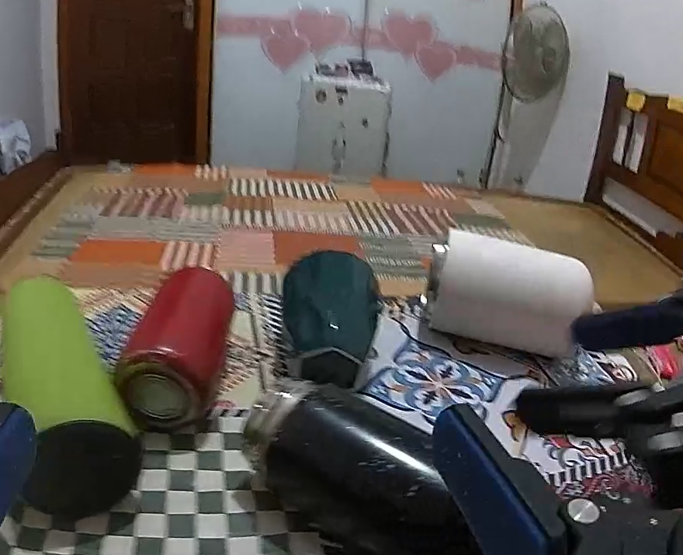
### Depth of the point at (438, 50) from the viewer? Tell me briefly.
Approximately 2.13 meters.

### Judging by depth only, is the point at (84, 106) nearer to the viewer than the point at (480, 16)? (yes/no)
No.

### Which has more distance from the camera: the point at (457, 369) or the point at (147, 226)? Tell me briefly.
I'd go with the point at (147, 226).

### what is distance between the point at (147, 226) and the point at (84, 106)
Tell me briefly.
It comes to 2.06 meters.

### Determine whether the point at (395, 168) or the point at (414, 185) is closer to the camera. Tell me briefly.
Looks like the point at (414, 185).

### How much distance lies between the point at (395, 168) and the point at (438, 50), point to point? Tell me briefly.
Around 0.65 meters.

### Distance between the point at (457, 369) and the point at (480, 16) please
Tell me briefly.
Roughly 2.29 meters in a straight line.

